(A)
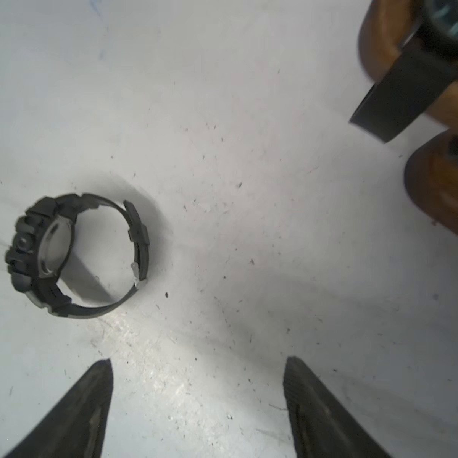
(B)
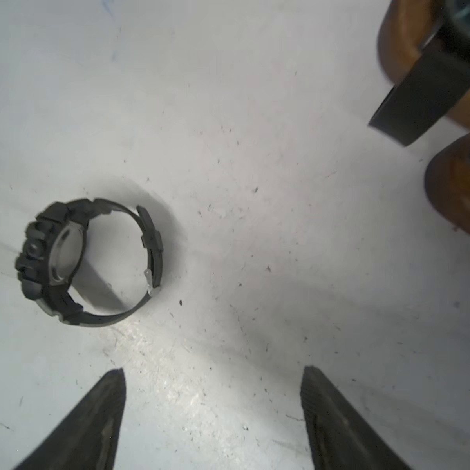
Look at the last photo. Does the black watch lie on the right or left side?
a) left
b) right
a
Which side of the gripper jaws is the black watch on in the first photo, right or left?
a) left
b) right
a
